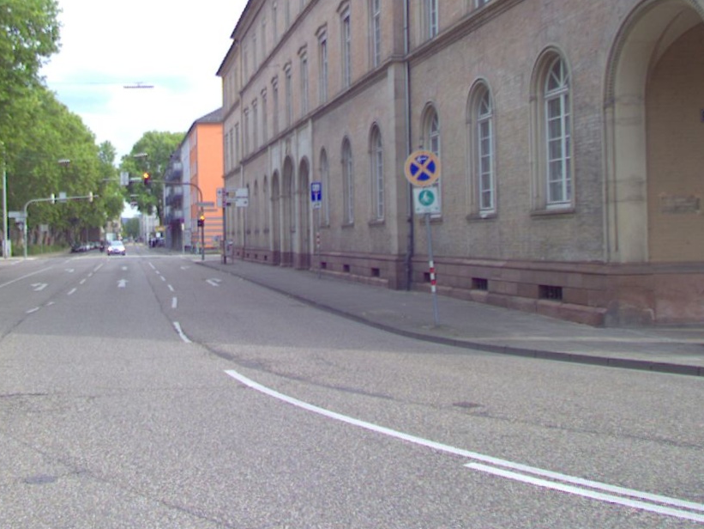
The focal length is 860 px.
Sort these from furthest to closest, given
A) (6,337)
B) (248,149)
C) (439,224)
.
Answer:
(248,149), (439,224), (6,337)

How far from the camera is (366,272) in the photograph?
25.7 meters

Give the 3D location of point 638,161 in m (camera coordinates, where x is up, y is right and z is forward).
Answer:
(1.56, 4.30, 14.01)

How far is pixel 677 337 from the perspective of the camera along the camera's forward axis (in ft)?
41.7

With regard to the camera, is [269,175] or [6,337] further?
[269,175]

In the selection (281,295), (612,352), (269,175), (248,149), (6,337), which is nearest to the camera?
(612,352)

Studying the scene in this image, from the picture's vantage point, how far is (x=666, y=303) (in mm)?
14188

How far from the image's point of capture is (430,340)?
13.6m

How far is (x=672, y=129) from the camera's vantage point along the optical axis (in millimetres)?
14201

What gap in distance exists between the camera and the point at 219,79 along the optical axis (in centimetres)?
6319

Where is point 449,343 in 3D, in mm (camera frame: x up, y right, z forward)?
(-1116, 1378, 13070)

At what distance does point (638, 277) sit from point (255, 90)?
34442mm

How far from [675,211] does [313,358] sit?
6.45 meters

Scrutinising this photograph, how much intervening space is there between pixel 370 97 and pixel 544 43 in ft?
32.1

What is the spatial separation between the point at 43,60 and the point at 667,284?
2875 cm

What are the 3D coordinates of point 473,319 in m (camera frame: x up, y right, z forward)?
(-0.94, 2.09, 15.80)

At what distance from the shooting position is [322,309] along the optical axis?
1970cm

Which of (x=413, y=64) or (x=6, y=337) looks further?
(x=413, y=64)

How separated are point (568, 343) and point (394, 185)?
1113 cm

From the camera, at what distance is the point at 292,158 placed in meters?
36.3

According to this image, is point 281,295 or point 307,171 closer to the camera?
point 281,295

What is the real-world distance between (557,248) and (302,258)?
2048cm

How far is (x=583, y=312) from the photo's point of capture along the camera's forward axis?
14.7 metres
